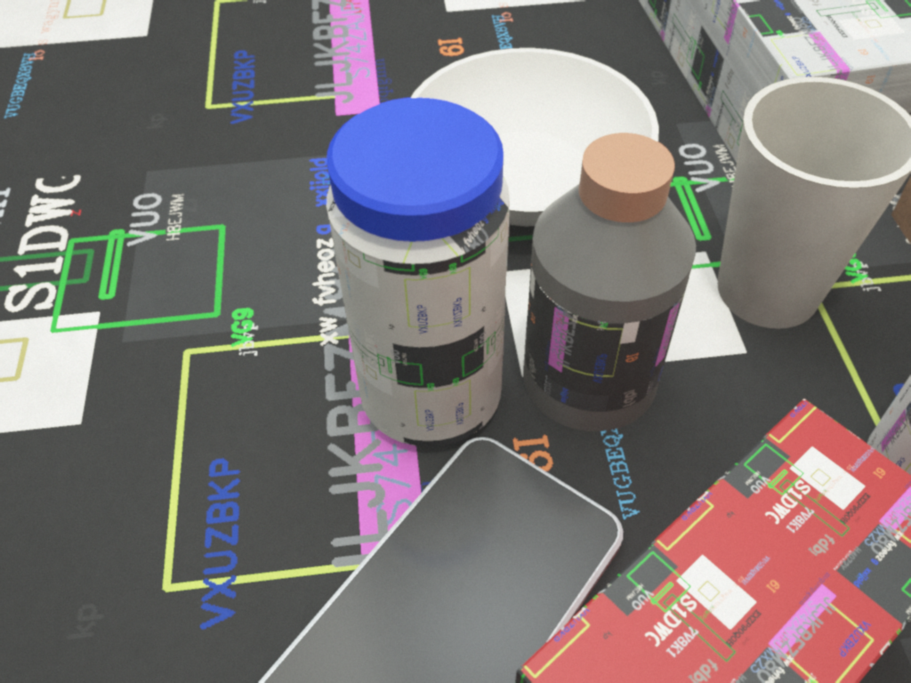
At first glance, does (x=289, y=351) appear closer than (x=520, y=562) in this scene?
No

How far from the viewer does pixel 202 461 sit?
14.14 inches

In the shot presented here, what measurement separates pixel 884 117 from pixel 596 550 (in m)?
0.206

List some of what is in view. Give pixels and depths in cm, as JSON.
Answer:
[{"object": "jar", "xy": [422, 264], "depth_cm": 27.1}, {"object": "cup", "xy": [798, 210], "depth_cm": 33.4}]

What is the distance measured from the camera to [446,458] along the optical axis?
358mm

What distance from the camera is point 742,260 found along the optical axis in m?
0.376

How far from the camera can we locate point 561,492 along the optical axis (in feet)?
1.112

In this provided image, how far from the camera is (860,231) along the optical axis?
344 mm

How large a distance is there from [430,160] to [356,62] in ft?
0.940

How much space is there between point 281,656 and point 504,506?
9.7cm

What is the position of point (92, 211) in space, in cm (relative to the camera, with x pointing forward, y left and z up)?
(45.1, 18.6, 6.7)

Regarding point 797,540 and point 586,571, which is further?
point 586,571

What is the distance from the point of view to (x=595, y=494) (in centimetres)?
34.7

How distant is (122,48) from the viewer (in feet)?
1.773

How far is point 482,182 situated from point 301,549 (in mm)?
160

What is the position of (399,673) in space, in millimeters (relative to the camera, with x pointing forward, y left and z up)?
(297, 19, -112)

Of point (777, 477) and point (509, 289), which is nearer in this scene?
point (777, 477)

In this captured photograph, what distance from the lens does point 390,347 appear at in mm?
307
